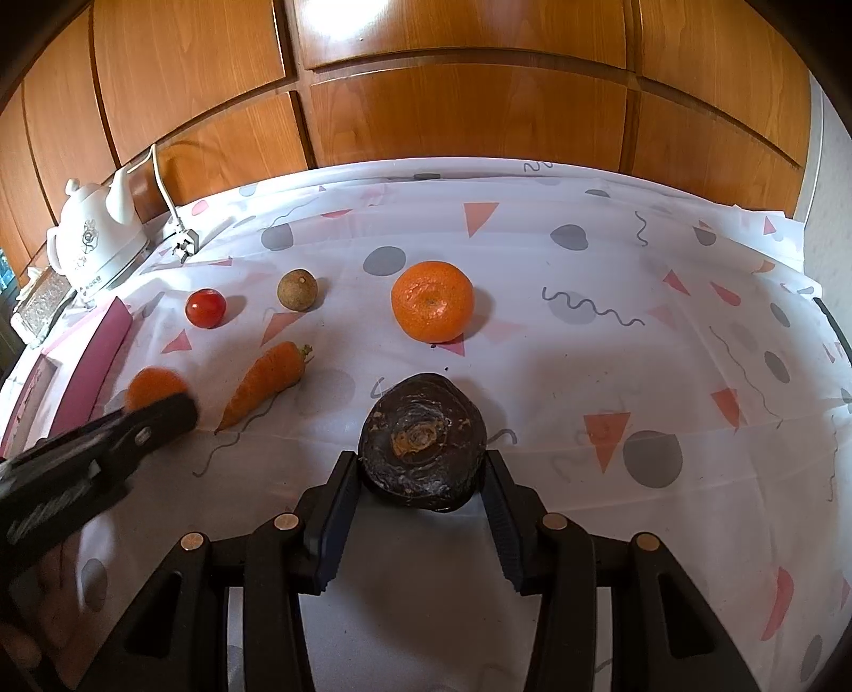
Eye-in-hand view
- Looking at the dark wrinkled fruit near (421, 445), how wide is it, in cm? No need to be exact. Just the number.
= 4
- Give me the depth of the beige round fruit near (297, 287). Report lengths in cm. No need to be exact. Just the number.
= 18
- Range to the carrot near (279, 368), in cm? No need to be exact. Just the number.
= 15
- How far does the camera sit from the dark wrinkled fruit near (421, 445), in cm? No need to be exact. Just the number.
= 11
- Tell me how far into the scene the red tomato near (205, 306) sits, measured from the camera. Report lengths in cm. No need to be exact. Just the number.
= 18
